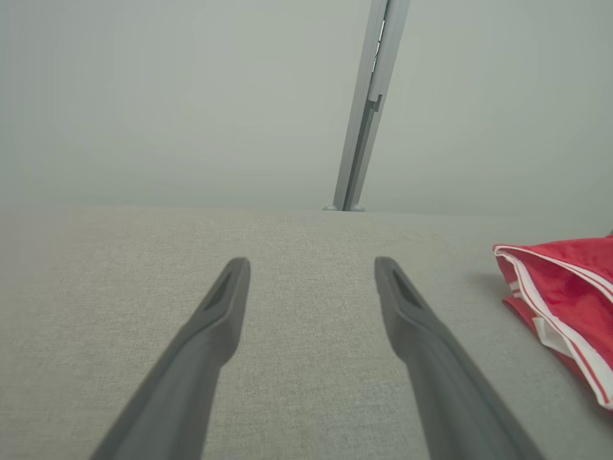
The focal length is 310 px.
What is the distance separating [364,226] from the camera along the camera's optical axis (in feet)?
1.35

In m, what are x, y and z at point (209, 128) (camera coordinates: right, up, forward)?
(-0.194, 0.204, 0.644)

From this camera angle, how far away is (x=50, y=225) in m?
0.34

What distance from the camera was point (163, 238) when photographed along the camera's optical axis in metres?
0.34

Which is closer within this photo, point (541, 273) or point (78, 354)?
point (78, 354)

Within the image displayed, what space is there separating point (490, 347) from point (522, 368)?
1.06 inches

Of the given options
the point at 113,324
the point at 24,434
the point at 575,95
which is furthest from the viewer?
the point at 575,95

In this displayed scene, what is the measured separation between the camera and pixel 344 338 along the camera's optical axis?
23.9 cm

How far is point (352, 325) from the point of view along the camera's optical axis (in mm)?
252

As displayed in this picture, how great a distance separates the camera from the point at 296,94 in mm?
643

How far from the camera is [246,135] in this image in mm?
663

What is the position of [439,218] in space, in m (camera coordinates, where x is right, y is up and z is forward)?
(0.207, 0.018, 0.475)

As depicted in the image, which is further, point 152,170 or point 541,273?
point 152,170

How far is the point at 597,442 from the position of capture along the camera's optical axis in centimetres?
18.9

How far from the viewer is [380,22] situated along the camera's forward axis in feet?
2.01

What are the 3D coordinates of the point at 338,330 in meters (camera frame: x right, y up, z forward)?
(0.026, -0.081, 0.247)

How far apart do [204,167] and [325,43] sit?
0.35 meters

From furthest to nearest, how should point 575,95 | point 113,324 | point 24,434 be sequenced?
point 575,95 > point 113,324 > point 24,434

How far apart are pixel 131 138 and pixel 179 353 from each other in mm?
675

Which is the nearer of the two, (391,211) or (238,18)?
(238,18)

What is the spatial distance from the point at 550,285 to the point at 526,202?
729mm

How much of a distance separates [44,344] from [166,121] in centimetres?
51.4

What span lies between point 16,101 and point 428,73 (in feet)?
2.62
